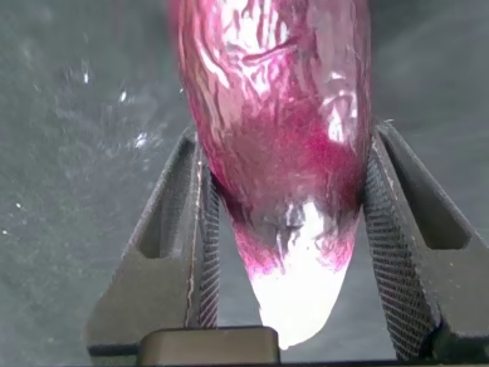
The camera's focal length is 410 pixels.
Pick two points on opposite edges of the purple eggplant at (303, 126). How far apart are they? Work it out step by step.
Physical span ≈ 4.0 cm
Endpoints: (199, 136), (370, 120)
Span in the image = √((370 - 199)² + (136 - 120)²) = 172 px
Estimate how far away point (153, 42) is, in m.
0.138
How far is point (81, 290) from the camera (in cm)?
17.7
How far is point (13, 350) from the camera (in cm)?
18.5
